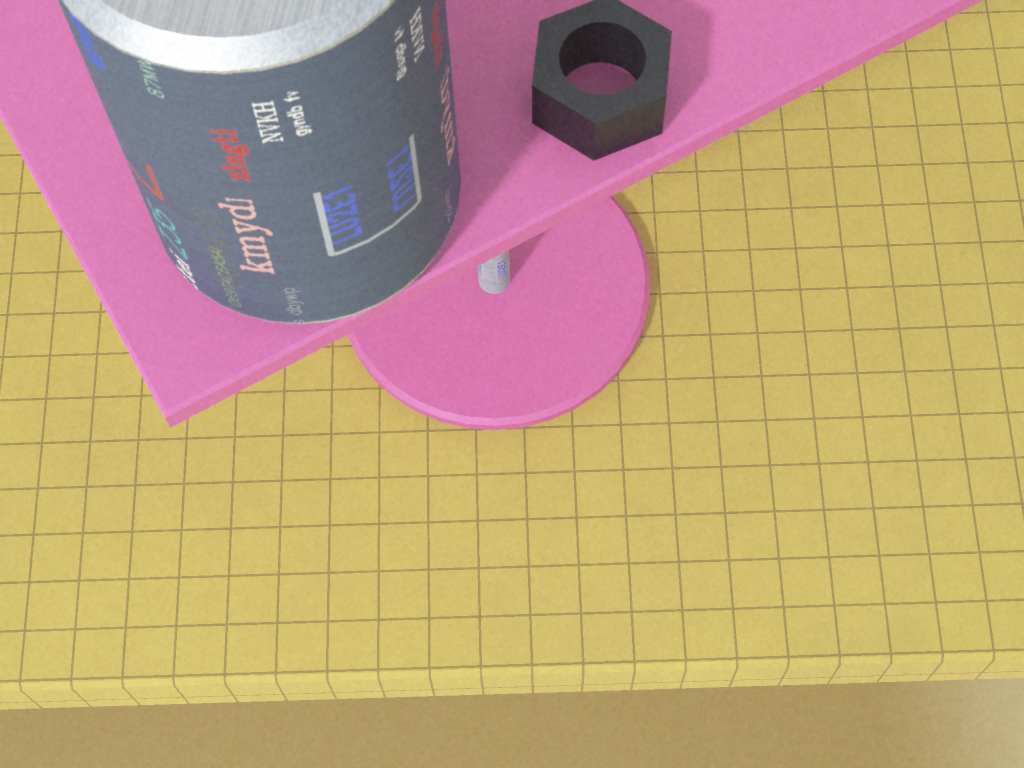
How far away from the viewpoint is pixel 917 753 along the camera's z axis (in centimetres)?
117.1

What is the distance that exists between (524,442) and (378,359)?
60mm

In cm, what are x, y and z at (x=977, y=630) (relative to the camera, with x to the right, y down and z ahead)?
(15.7, 8.3, 57.0)

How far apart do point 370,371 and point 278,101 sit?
0.989ft

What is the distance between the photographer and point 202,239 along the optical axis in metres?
0.362

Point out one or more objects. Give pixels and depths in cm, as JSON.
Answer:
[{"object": "nut", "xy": [600, 43], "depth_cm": 41.6}]

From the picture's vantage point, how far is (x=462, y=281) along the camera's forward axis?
61.8cm

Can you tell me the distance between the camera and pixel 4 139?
0.655m

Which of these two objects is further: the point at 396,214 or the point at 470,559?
the point at 470,559

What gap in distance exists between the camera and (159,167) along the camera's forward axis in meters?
0.339

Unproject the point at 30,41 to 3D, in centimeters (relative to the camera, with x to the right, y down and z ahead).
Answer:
(-12.2, -8.7, 42.9)

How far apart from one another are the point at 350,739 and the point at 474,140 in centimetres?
83.3

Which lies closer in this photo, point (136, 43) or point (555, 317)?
point (136, 43)

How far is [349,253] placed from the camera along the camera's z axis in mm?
366

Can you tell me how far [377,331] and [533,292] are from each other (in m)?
0.058

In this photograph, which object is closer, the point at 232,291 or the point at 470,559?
the point at 232,291

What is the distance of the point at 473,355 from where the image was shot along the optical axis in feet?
1.987

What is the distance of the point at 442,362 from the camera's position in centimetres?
60.5
